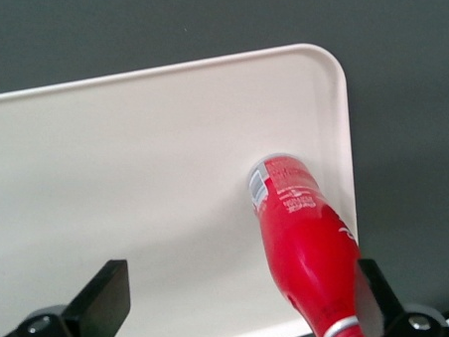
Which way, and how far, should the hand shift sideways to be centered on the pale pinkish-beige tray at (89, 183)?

12.3 centimetres left

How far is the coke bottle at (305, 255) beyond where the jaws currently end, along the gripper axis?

4.3 centimetres

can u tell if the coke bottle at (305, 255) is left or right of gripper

right

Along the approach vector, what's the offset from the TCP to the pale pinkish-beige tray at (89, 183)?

13.9 centimetres

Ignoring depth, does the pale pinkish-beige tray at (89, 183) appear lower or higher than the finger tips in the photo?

higher

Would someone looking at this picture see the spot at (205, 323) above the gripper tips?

no

